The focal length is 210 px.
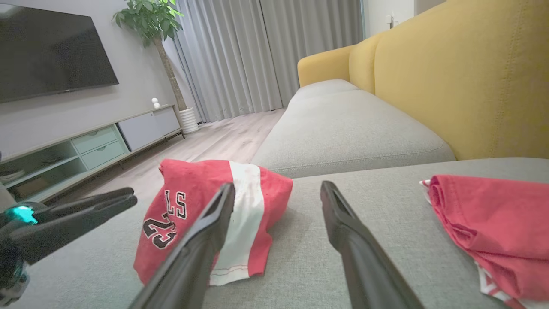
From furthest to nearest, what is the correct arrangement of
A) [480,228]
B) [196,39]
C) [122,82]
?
[196,39], [122,82], [480,228]

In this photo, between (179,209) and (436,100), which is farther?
(436,100)

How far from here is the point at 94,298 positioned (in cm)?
24.0

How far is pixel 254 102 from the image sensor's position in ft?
12.07

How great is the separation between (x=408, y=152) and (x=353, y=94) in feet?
2.68

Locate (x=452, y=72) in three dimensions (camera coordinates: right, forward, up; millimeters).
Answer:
(443, 510, 248)

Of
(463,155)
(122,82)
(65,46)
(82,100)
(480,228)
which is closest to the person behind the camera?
(480,228)

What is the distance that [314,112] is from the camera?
942 millimetres

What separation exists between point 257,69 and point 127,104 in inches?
76.74

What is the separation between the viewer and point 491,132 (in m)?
0.43

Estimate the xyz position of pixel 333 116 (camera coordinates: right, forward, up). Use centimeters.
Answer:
(22.2, 79.4, 20.9)

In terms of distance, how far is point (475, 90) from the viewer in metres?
0.44

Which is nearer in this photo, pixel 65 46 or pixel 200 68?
pixel 65 46

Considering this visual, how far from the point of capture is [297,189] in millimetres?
371

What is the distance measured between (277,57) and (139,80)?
2.01m

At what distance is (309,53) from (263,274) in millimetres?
3584

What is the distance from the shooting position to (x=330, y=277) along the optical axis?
0.20 metres

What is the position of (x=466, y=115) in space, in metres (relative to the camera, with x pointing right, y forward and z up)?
(0.446, 0.476, 0.131)

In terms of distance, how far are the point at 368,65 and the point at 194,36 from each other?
311.8 cm

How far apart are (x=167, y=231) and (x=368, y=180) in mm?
302

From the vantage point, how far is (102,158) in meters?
1.90

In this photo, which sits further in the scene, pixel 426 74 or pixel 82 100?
pixel 82 100

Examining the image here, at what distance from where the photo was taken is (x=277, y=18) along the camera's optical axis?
307.9 cm
